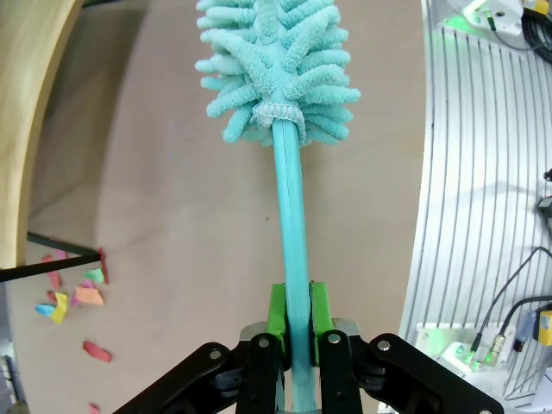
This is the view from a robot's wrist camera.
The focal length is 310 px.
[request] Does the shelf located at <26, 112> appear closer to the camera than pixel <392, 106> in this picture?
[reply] Yes
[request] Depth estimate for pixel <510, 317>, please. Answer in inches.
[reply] 17.1 inches
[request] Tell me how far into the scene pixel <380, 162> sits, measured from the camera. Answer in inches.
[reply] 14.2 inches
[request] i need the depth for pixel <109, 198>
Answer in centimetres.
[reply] 36.9 centimetres
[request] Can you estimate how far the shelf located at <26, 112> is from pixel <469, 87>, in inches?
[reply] 27.2 inches
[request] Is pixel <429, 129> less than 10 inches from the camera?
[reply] No
